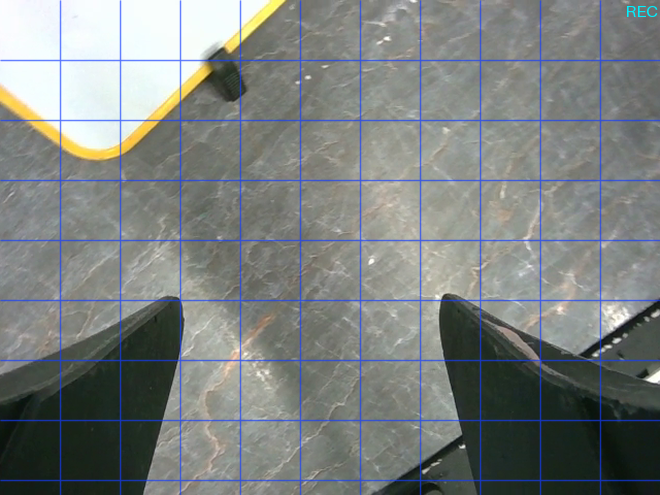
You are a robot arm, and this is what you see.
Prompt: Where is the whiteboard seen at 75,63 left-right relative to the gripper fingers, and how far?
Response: Roughly 12.0 cm to the left for the whiteboard seen at 75,63.

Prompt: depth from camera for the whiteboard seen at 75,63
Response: Its depth is about 22.8 cm.

